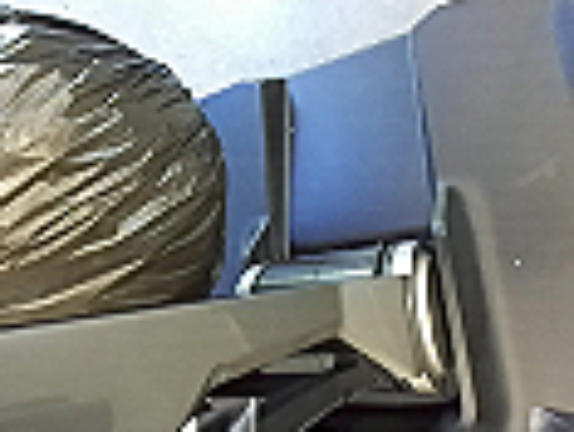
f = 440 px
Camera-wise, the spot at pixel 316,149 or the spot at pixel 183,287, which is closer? the spot at pixel 183,287
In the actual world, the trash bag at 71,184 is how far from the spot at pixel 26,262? 4.6 cm
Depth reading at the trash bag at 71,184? 25.1 cm
